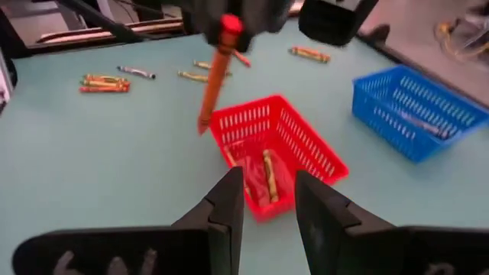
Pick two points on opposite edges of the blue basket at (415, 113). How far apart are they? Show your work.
True size ≈ 14.8 cm
Edge pixels: (354, 83), (457, 139)
Apparent size = √((457 − 354)² + (139 − 83)²) = 117 px
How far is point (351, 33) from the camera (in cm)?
18.2
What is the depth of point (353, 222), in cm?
6.3
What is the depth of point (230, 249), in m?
0.07
